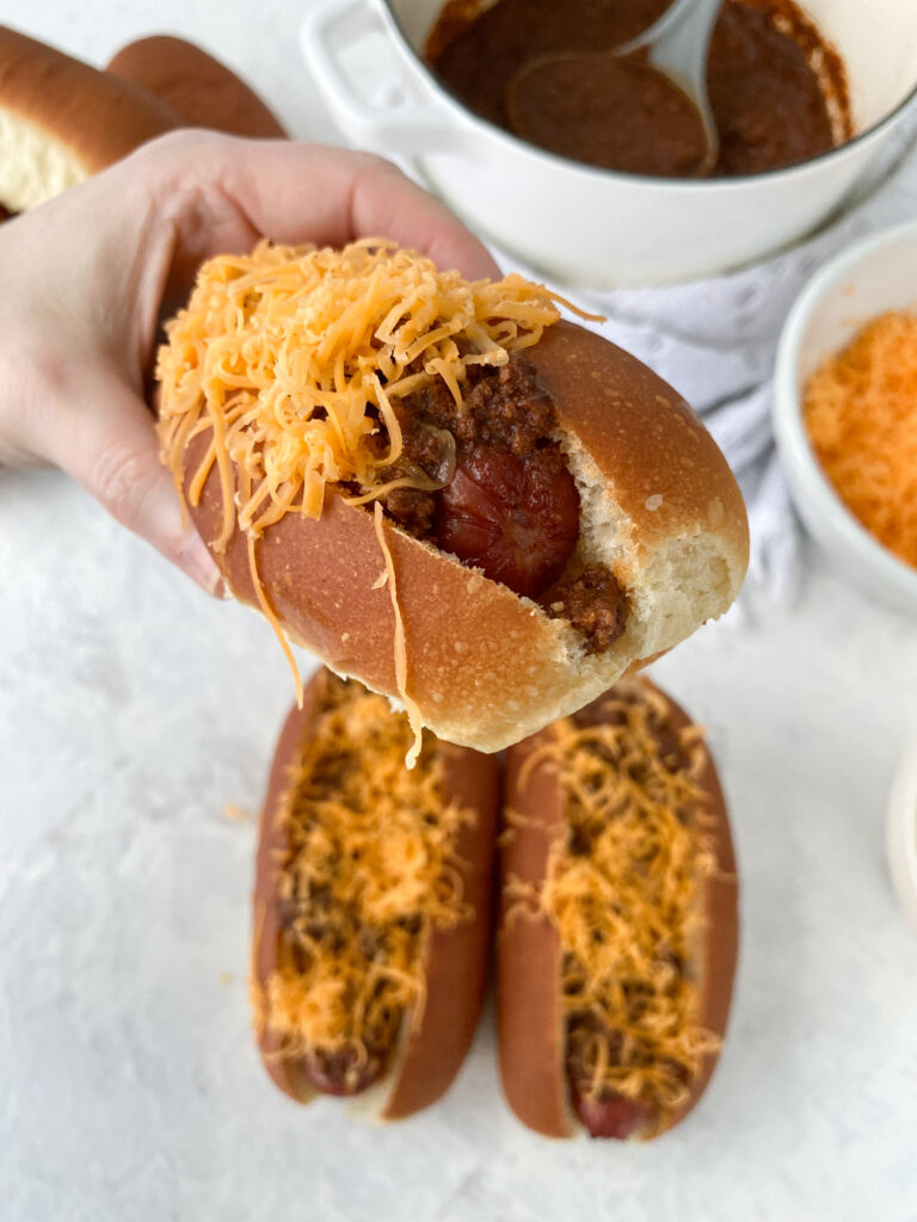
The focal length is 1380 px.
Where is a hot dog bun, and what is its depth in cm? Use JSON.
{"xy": [473, 613], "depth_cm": 22.8}
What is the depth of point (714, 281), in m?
0.354
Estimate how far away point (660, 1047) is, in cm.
33.9
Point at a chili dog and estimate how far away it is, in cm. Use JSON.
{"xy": [442, 480], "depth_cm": 23.2}
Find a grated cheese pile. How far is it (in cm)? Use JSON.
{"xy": [321, 377], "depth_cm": 22.8}
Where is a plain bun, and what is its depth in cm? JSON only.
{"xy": [196, 87], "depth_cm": 39.8}
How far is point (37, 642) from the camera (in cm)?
40.6
